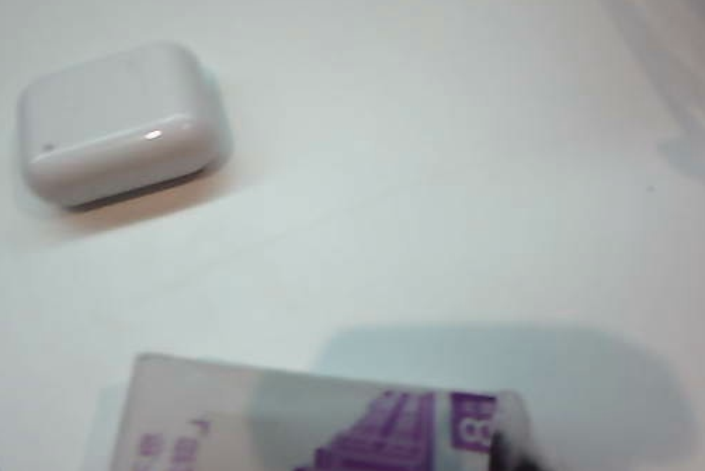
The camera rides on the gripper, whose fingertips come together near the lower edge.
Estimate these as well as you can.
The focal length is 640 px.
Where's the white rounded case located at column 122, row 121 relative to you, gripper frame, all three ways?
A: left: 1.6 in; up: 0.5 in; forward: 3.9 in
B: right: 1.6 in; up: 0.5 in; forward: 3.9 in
A: left: 1.6 in; up: 0.5 in; forward: 3.9 in
